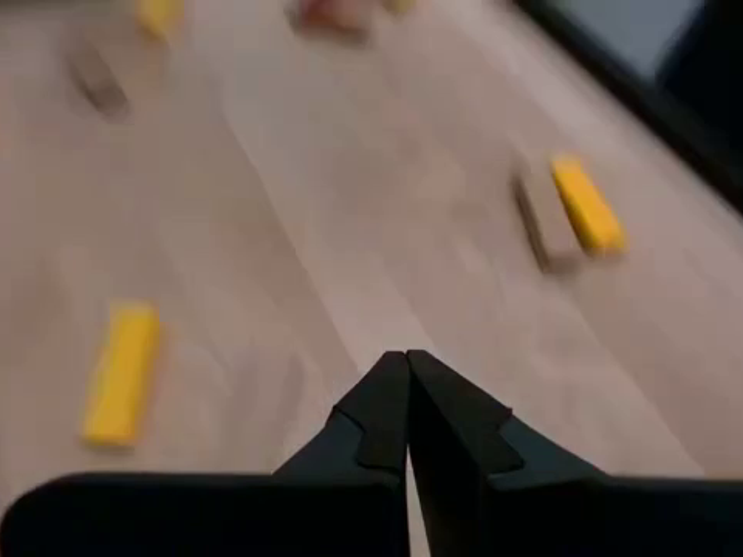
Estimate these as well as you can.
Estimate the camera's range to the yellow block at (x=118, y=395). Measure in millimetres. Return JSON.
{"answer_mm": 254}
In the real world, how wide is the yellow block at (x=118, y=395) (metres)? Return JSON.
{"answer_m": 0.03}
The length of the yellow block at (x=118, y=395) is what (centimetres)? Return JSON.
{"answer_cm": 8}
